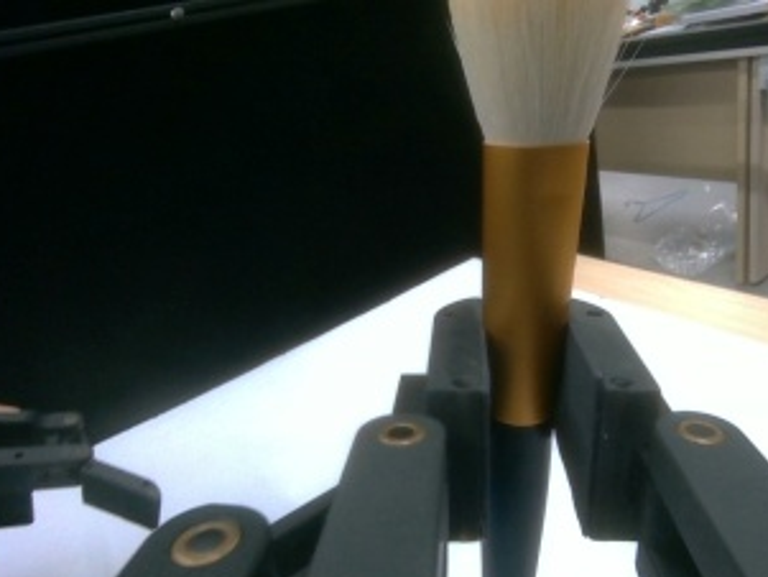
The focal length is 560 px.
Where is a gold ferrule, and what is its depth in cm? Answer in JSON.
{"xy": [531, 174], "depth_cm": 8.2}
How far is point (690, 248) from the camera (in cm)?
203.0
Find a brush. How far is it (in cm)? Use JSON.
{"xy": [537, 44], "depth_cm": 7.4}
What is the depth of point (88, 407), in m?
1.000
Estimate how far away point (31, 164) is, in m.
0.888
